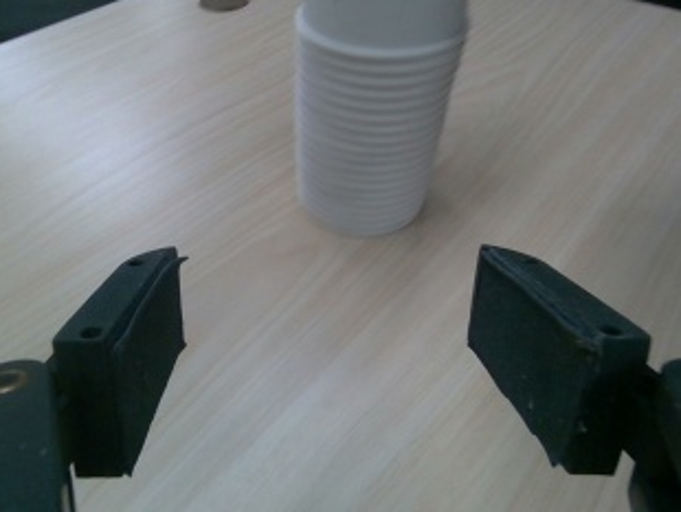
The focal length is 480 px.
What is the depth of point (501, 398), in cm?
19.5
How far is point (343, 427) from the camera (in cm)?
18.9
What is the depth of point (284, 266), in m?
0.244
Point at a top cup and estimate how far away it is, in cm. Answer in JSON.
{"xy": [385, 16], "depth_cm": 17.2}
